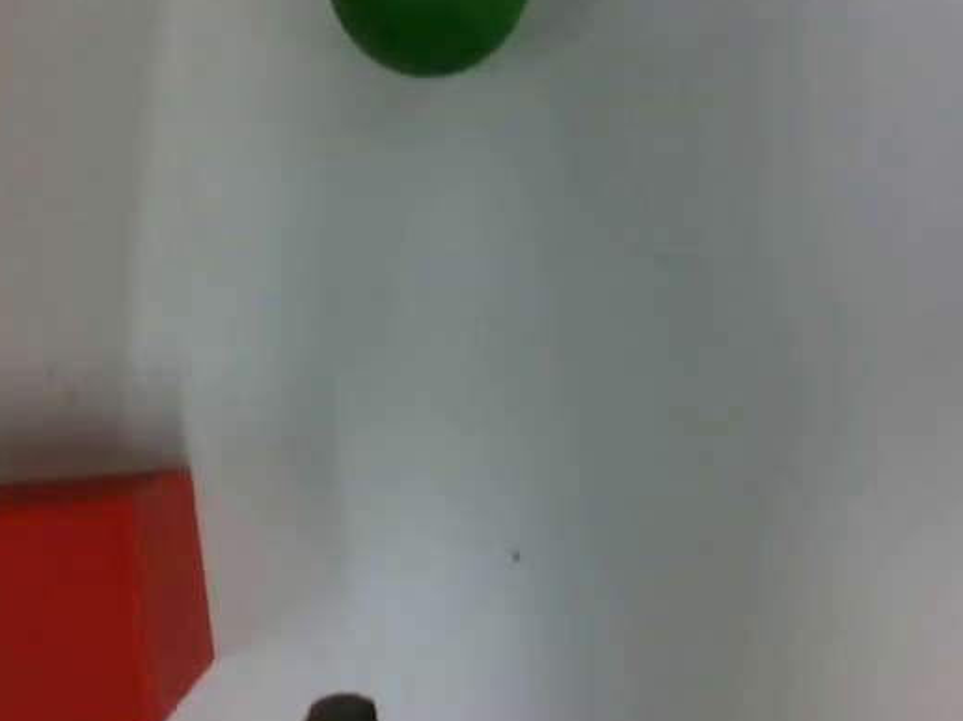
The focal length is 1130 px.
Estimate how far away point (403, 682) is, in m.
0.28
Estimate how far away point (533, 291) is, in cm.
27.0
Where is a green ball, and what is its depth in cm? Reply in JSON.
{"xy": [425, 27], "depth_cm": 24.2}
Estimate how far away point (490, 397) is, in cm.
27.2
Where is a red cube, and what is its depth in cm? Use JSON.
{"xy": [41, 604], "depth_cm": 22.9}
